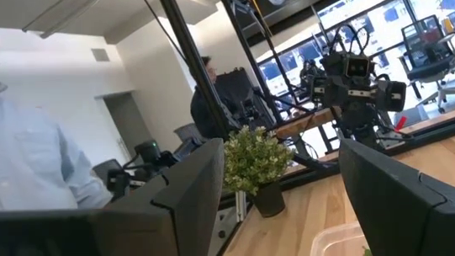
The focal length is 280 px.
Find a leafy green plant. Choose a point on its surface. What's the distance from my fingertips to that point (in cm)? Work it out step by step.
Where the fingertips would meet: pixel (288, 149), depth ≈ 10.9 cm
Leafy green plant: pixel (257, 156), depth ≈ 62.8 cm
Ahead = object depth - fingertip depth = 62.8 - 10.9 = 51.9 cm
Right of the fingertips ≈ -2.1 cm
Down from the fingertips ≈ 10.3 cm
Total distance = √(ahead² + right² + down²) = √(51.9² + (-2.1)² + 10.3²) = 53.0 cm
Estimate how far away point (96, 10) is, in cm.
350.6
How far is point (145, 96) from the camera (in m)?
4.174
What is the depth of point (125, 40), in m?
4.221
